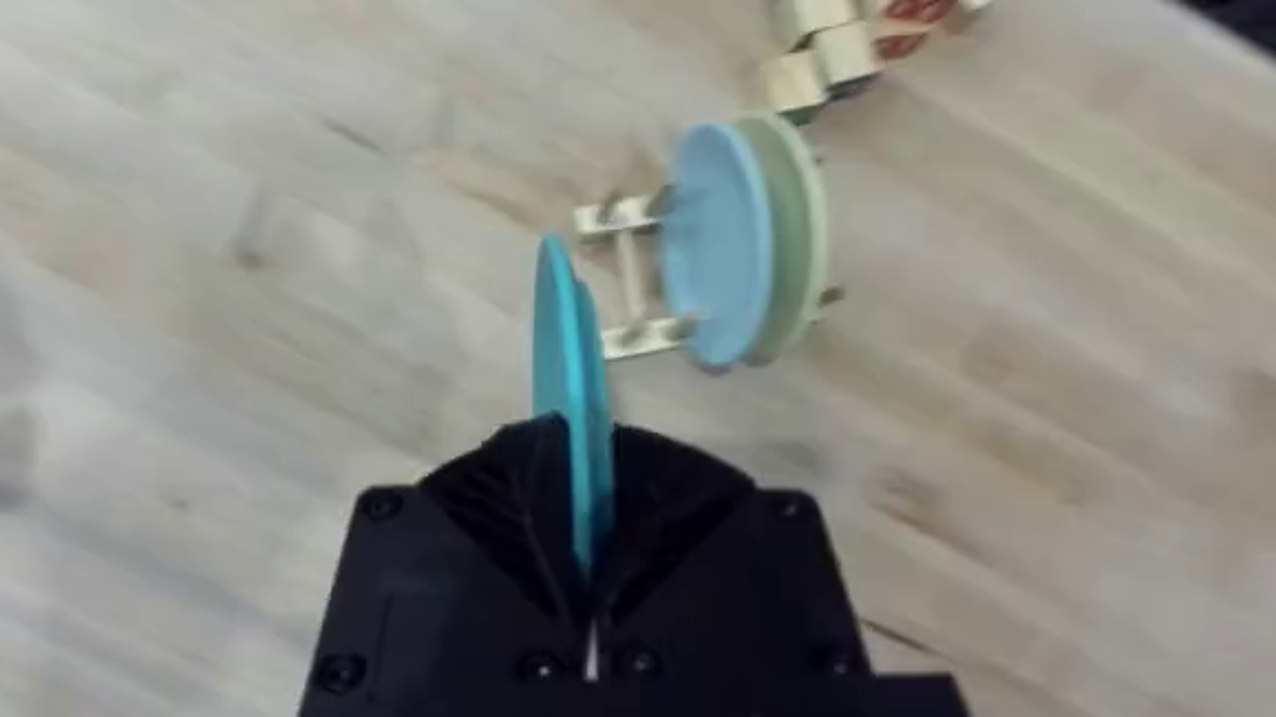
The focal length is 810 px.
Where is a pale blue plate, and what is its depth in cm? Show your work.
Position in the image: (714, 241)
Edge pixels: (716, 124), (716, 365)
Size in the image = 365 - 124 = 241 px
Physical size: about 11.0 cm
Depth = focal length * physical size / size in the image = 810 * 11.0 / 241 = 37.0 cm
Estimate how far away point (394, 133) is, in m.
0.44
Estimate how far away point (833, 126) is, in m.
0.47
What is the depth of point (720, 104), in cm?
45.9
